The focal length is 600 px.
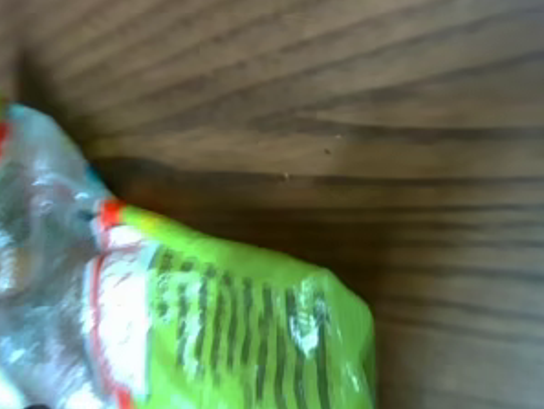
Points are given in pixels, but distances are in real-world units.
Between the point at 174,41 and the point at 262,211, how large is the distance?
51 millimetres

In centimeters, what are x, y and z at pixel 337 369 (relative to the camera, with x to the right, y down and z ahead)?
(1.4, 3.4, 12.0)

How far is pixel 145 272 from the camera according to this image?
0.473ft

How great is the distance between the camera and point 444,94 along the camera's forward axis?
12.3cm

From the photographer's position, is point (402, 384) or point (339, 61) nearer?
point (339, 61)

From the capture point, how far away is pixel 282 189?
158mm

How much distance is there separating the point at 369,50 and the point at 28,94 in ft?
0.431

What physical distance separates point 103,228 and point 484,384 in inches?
4.08

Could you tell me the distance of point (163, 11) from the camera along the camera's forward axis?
16.0 cm

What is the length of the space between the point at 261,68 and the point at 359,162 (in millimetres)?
34

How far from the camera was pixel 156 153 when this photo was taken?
0.182 meters

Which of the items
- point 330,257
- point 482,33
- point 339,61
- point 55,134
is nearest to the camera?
point 482,33

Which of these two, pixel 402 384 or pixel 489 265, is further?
pixel 402 384

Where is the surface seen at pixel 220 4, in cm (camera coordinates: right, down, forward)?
(-1.2, -4.9, 14.9)

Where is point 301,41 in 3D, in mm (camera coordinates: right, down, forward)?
(7, -38, 139)

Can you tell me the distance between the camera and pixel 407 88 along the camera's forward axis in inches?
5.00

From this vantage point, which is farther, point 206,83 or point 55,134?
point 55,134

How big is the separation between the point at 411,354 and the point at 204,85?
0.090 m

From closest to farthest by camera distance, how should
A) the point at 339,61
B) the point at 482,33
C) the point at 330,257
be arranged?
the point at 482,33, the point at 339,61, the point at 330,257

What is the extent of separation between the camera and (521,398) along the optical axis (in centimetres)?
13.7

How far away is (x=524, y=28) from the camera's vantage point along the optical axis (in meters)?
0.109

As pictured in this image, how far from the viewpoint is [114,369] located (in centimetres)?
15.9

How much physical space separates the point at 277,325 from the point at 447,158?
51 mm
